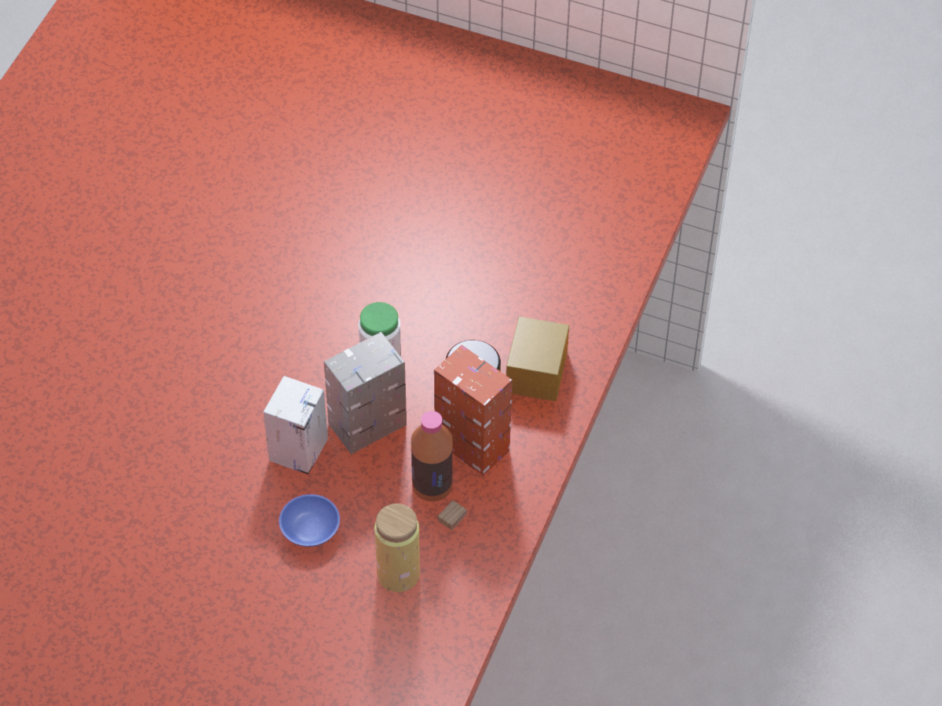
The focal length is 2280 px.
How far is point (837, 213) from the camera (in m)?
4.677
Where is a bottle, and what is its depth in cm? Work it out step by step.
Position in the image: (432, 458)
Edges: (411, 456), (452, 456)
Size in the image = 452 - 411 = 41 px
Real size ~ 5.9 cm
Distance from the camera = focal length * real size / size in the image = 2280 * 5.9 / 41 = 328.1 cm
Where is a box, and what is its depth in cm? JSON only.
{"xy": [366, 392], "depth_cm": 330.7}
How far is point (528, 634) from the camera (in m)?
4.091
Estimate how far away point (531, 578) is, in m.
4.160
